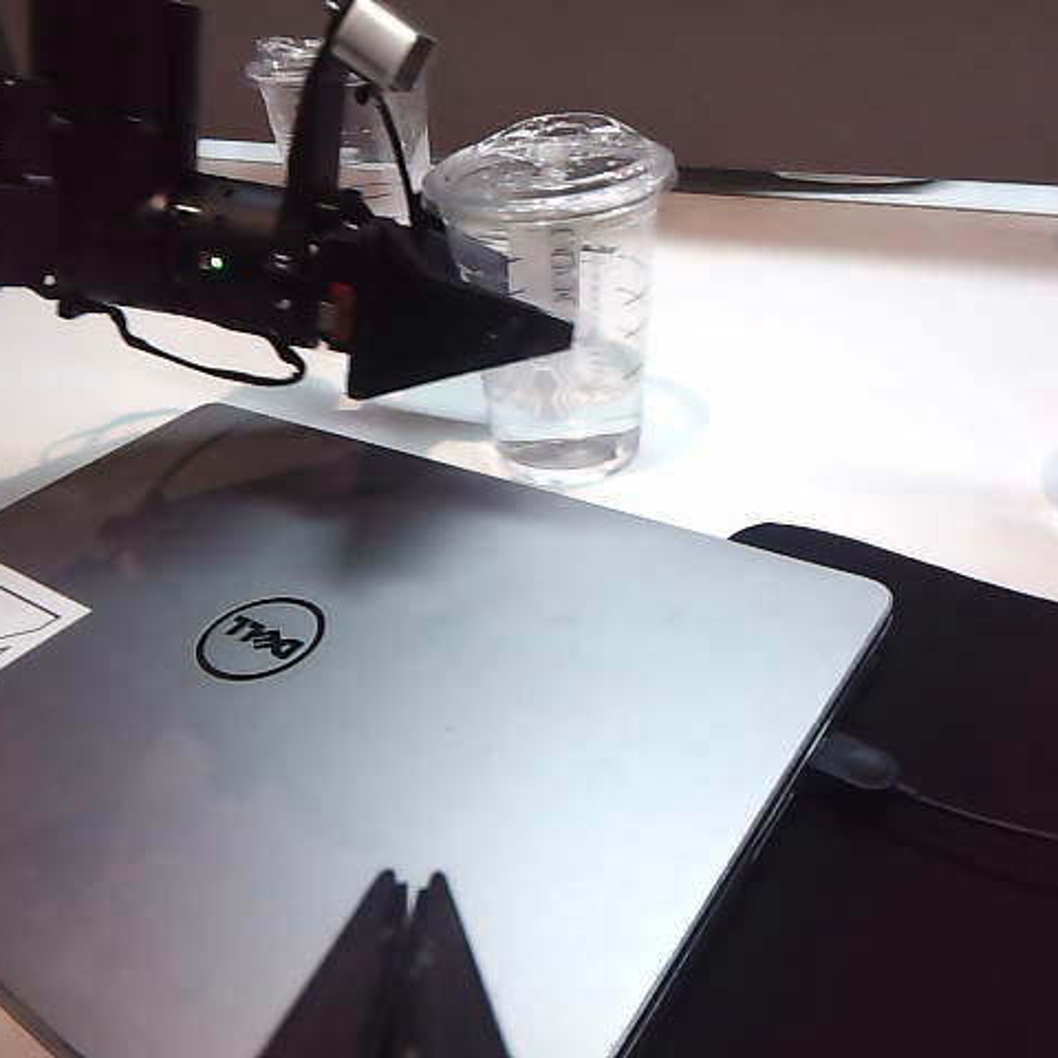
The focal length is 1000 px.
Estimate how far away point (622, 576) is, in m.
0.32
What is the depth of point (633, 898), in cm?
22.2
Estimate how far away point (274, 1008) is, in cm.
20.9
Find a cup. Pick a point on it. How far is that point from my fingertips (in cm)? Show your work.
Where the fingertips would meet: at (417, 916), depth ≈ 9.6 cm
Cup: at (554, 192), depth ≈ 34.4 cm
Forward = object depth - fingertip depth = 34.4 - 9.6 = 24.8 cm
Right of the fingertips ≈ 2.4 cm
Down from the fingertips ≈ -15.1 cm
Straight-line distance = sqrt(forward^2 + right^2 + down^2) = sqrt(24.8^2 + 2.4^2 + (-15.1)^2) = 29.1 cm
